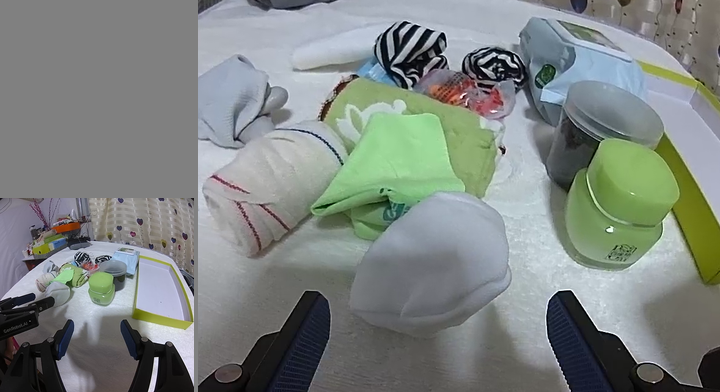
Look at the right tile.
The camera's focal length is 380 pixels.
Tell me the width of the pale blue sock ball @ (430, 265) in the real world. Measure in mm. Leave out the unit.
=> 46
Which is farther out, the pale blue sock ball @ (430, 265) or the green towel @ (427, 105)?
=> green towel
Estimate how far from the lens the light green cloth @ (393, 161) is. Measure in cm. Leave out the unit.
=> 19.4
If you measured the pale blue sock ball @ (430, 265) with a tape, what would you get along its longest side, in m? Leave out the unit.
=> 0.069
